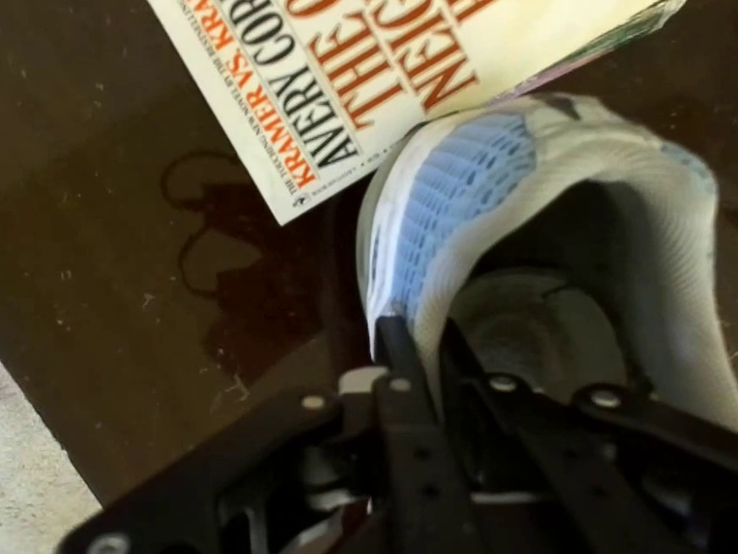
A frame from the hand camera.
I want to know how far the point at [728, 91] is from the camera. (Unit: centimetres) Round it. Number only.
29
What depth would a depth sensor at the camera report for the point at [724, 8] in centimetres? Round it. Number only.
29
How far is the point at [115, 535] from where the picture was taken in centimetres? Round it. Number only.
8
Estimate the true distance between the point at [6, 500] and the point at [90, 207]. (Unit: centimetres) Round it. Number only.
116
